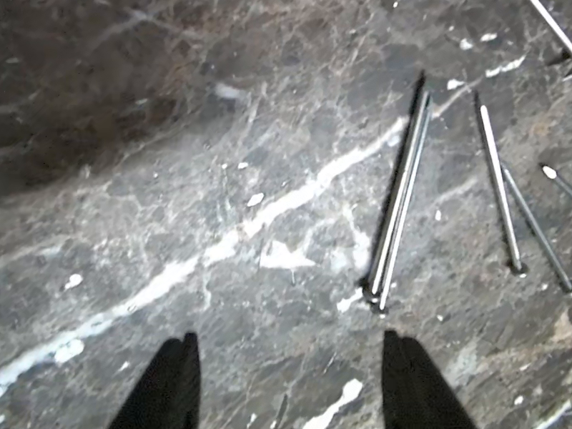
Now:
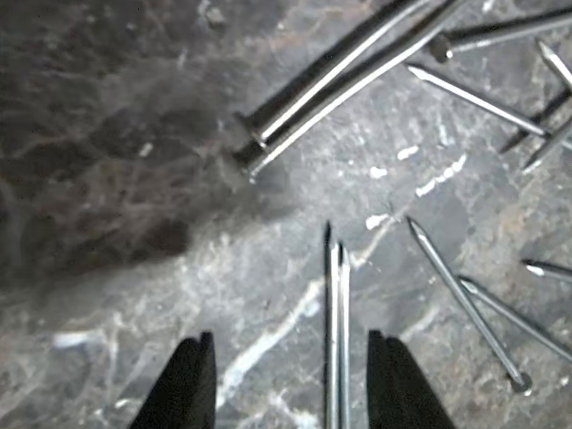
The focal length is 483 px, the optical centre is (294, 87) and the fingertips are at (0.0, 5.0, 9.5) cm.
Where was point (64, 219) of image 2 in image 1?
out of view
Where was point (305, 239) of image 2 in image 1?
[406, 77]
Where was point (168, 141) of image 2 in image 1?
out of view
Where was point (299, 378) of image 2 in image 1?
[368, 199]
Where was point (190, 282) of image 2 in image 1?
[321, 79]
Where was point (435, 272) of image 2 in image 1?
[482, 147]
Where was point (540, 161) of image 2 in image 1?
[571, 83]
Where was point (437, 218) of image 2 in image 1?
[494, 100]
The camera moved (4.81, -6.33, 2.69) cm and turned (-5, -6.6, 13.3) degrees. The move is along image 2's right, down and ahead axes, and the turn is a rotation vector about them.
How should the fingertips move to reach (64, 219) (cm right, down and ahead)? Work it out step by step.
Same point in image 1: out of view, so can't triangulate
Depth: about 10.6 cm
Right of the camera: about -5.0 cm
Down from the camera: about 2.7 cm
From the fingertips = (right, down, depth) - fingertips = (-5.0, 2.7, 10.6) - (0.0, 5.0, 9.5) = (-5.0, -2.3, 1.1) cm
Between the fingers? no
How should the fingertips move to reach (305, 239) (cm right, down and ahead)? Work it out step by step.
Same point in image 1: (406, 77)
Lens distortion: small
With the camera's turn undone = (406, 77) rotated by (5, 6.6, -13.3) degrees = (457, 1)
Disparity in y = 1 - 239 = -238 px
Pixels from centre = 1 - 87 = -86 px
Depth = (focal length * move down - pixels from centre * move ahead) / disparity = (483 * (-6.33) - (-86) * 2.69) / (-238) = (-3057.39 - (-231.34)) / (-238) = -2826.05 / (-238) = 11.9 cm
Right of the camera: about 0.3 cm
Down from the camera: about 3.5 cm
From the fingertips = (right, down, depth) - fingertips = (0.3, 3.5, 11.9) - (0.0, 5.0, 9.5) = (0.3, -1.5, 2.4) cm
Between the fingers? no
